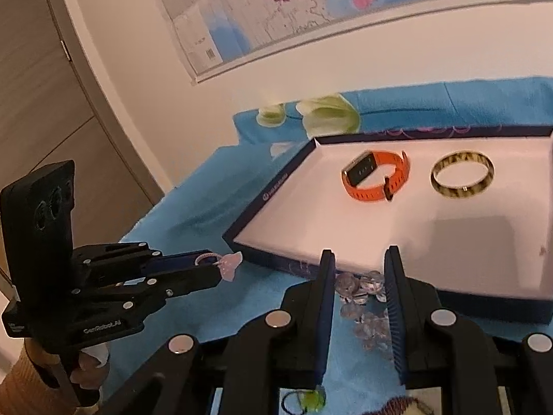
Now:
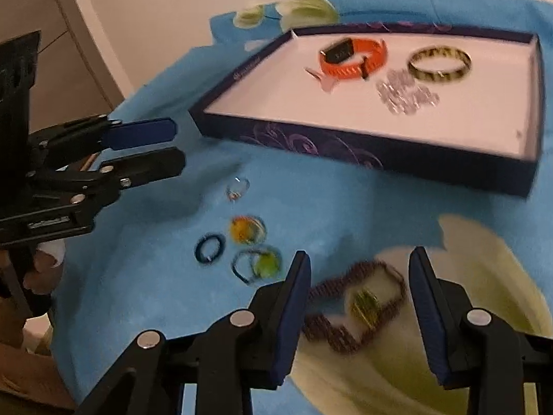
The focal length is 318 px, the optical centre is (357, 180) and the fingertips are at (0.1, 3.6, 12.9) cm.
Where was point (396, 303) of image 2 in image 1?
out of view
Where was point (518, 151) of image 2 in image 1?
[540, 279]
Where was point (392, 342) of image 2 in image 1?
out of view
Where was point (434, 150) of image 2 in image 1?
[459, 295]
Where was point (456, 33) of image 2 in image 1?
[476, 135]
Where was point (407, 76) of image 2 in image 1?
[431, 192]
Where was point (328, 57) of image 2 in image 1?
[351, 177]
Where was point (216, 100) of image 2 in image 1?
[246, 225]
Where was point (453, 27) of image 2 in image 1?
[472, 127]
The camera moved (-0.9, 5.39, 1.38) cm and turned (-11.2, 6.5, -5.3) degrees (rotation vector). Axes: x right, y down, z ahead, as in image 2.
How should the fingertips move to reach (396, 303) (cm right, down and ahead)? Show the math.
Same point in image 1: out of view, so can't triangulate
Depth by eye ≈ 14.5 cm
Right of the camera ≈ 1.9 cm
Down from the camera ≈ 5.9 cm
From the fingertips = (right, down, depth) - fingertips = (1.9, 5.9, 14.5) - (0.1, 3.6, 12.9) = (1.8, 2.3, 1.6) cm
Would the fingertips close on that exact spot? no
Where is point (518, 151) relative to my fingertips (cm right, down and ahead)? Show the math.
Same point in image 1: (540, 279)
Lens distortion: too large to triangulate
Depth by eye ≈ 19.6 cm
Right of the camera ≈ 10.9 cm
Down from the camera ≈ -2.0 cm
From the fingertips = (right, down, depth) - fingertips = (10.9, -2.0, 19.6) - (0.1, 3.6, 12.9) = (10.8, -5.6, 6.7) cm
Would the fingertips close on that exact spot? no
